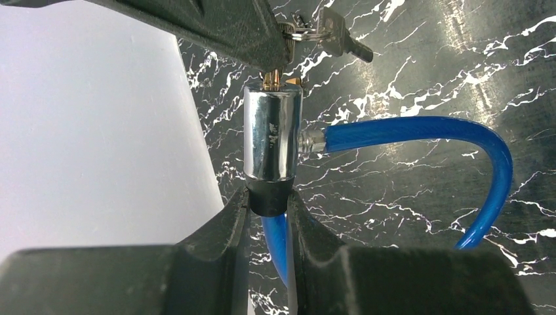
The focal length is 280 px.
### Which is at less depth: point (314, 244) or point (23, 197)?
point (314, 244)

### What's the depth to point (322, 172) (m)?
around 0.479 meters

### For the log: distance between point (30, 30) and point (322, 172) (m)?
around 0.678 meters

